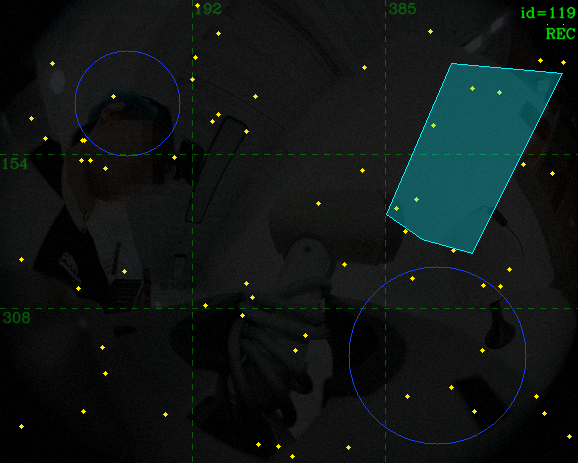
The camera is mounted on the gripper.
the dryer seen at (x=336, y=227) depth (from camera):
10.1 centimetres.
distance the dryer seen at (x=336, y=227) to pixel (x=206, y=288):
354.2 centimetres.
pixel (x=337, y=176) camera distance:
85.7 centimetres.
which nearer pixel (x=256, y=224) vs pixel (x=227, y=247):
Pixel (x=256, y=224).
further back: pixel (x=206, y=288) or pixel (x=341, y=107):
Pixel (x=206, y=288).
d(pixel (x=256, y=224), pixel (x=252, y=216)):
13.4 centimetres.
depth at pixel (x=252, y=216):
153.6 centimetres.
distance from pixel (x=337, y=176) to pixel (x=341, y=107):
63.6 centimetres.
